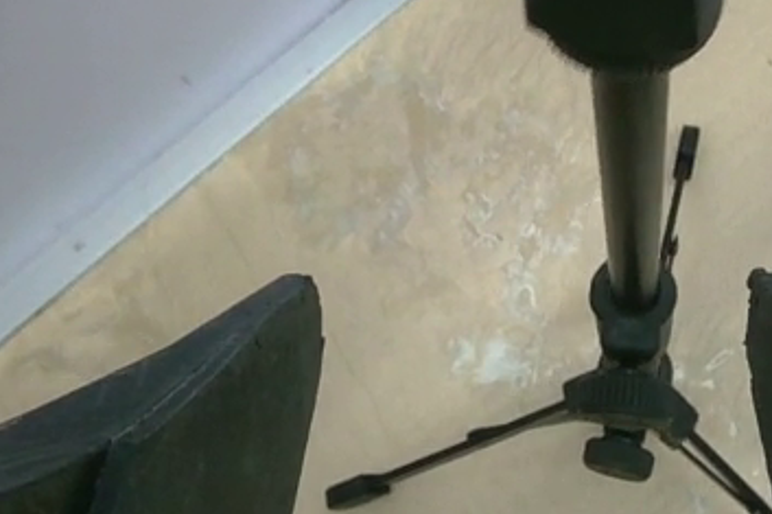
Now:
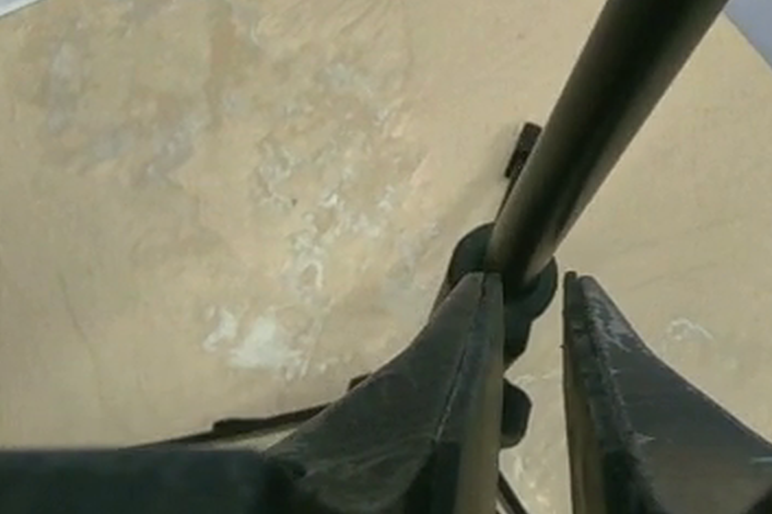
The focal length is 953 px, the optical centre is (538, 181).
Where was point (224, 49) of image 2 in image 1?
[418, 121]
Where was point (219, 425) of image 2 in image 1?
[472, 434]
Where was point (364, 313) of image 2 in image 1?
[575, 321]
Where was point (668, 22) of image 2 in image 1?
[632, 147]
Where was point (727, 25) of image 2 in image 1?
out of view
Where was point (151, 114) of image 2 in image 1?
[374, 189]
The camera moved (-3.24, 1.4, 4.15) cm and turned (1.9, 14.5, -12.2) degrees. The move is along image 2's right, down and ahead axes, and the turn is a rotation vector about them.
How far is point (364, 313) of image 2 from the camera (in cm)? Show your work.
Match in image 1: (575, 321)
Lens distortion: small
Corrected for the turn = (575, 321) rotated by (-1.9, -14.5, 12.2) degrees = (297, 336)
Parallax in x = 297 - 364 = -67 px
Pixels from centre = 297 - 538 = -241 px
Depth = (focal length * move right - pixels from centre * move ahead) / parallax = (953 * (-3.24) - (-241) * 4.15) / (-67) = (-3087.72 - (-1000.15)) / (-67) = -2087.57 / (-67) = 31.2 cm
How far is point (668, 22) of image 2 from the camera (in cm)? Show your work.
Match in image 1: (632, 147)
Lens distortion: small
Corrected for the turn = (632, 147) rotated by (-1.9, -14.5, 12.2) degrees = (393, 173)
Parallax in x = 393 - 668 = -275 px
Pixels from centre = 393 - 538 = -145 px
Depth = (focal length * move right - pixels from centre * move ahead) / parallax = (953 * (-3.24) - (-145) * 4.15) / (-275) = (-3087.72 - (-601.75)) / (-275) = -2485.97 / (-275) = 9.0 cm
